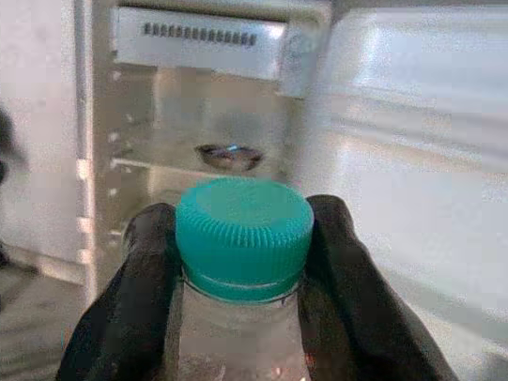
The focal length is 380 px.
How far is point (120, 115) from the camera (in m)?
0.76
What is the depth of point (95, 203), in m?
0.72
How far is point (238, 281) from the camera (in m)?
0.07
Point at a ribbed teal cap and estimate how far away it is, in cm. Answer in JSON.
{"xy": [243, 229], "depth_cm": 7.2}
